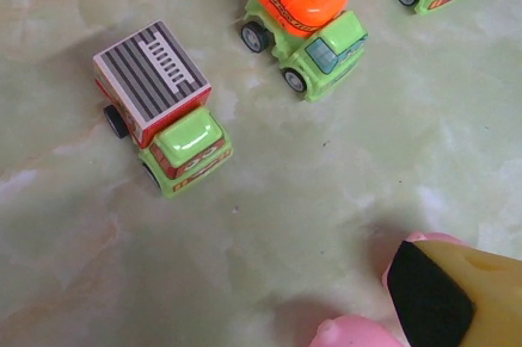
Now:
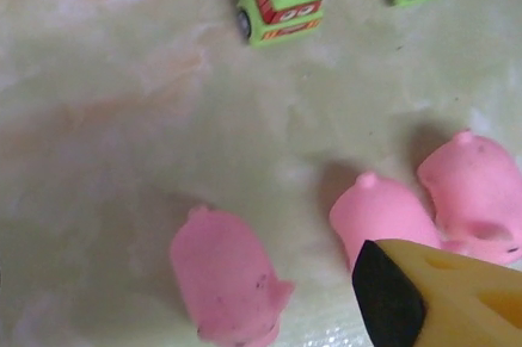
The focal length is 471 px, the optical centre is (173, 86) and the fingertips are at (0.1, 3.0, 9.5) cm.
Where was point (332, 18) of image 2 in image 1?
[246, 134]
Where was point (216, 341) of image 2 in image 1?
out of view
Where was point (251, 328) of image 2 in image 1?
out of view
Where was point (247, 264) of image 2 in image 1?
out of view
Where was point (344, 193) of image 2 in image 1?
[310, 346]
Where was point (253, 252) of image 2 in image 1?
out of view
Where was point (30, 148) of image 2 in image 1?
out of view
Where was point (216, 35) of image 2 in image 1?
[126, 194]
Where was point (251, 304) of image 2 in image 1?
out of view
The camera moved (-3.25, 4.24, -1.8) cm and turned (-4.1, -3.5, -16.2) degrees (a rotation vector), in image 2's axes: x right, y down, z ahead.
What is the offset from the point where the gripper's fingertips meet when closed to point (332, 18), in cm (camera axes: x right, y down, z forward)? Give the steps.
Match in image 1: (246, 134)
Lens distortion: small
Corrected for the turn = (246, 134) rotated by (4.1, 3.5, 16.2) degrees = (263, 123)
Disparity in y = 123 - 18 = 105 px
Pixels from centre = 123 - 86 = 37 px
Depth = (focal length · move down - pixels from centre · move ahead) / disparity = (471 · 4.24 - 37 · (-1.8)) / 105 = (1997.04 - (-66.6)) / 105 = 2063.64 / 105 = 19.7 cm
Right of the camera = (x - centre x) · depth / focal length = (332 - 173) · 19.7 / 471 = 6.7 cm
Down from the camera = (y - centre y) · depth / focal length = (18 - 86) · 19.7 / 471 = -2.8 cm
From the fingertips = (right, down, depth) - fingertips = (6.7, -2.8, 19.7) - (0.1, 3.0, 9.5) = (6.6, -5.8, 10.2) cm
Is that point where the fingertips would close? no
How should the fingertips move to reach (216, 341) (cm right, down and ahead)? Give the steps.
Match in image 1: out of view, so can't triangulate
Estimated depth ≈ 14.3 cm
Right of the camera = (x - centre x) · depth / focal length = (216 - 173) · 14.3 / 471 = 1.3 cm
Down from the camera = (y - centre y) · depth / focal length = (341 - 86) · 14.3 / 471 = 7.7 cm
From the fingertips = (right, down, depth) - fingertips = (1.3, 7.7, 14.3) - (0.1, 3.0, 9.5) = (1.2, 4.7, 4.8) cm
Is that point where the fingertips would close? no
